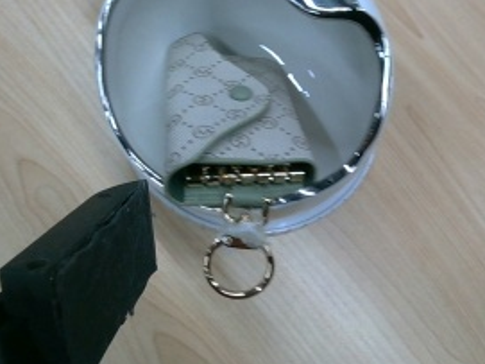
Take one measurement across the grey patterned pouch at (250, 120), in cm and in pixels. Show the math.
Physical size ~ 5.8 cm
Edges: (167, 120), (297, 120)
Size in pixels = 297 - 167 = 130 px
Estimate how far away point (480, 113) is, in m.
0.297
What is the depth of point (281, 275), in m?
0.236
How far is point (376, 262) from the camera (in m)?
0.250
